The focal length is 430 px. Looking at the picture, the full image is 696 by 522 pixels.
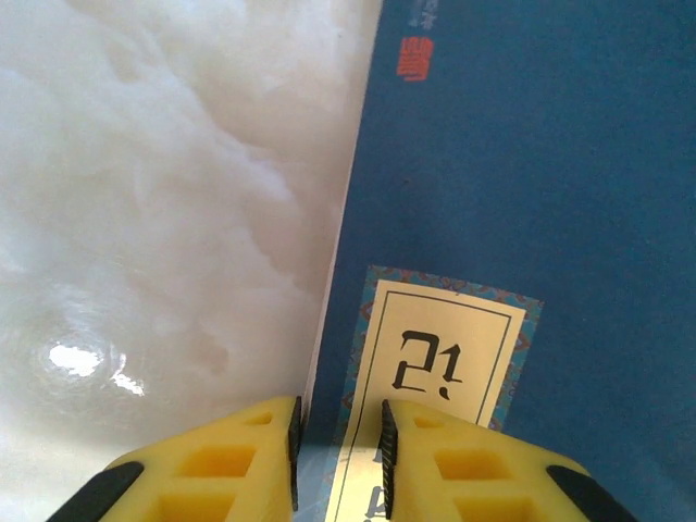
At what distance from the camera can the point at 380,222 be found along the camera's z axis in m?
0.09

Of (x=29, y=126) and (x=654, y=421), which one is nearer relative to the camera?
(x=29, y=126)

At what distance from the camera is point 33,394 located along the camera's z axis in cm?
8.4

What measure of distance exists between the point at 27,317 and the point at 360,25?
0.08 metres

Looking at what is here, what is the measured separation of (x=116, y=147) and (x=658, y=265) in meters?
0.11

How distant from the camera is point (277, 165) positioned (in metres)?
0.08

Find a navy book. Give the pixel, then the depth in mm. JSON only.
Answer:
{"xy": [522, 163], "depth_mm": 85}

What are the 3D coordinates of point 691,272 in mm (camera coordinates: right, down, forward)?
(78, 2, 94)

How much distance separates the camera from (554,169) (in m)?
0.09

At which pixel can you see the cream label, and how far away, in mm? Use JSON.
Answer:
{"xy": [445, 349], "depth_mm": 90}

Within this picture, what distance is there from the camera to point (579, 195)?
0.288ft

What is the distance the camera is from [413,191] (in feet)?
0.27

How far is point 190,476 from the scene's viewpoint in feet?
0.21

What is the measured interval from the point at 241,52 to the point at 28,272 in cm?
5.7

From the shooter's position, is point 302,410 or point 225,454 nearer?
point 225,454

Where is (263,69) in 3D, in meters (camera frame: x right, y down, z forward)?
(-0.014, -0.036, 0.079)

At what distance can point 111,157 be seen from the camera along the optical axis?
77mm
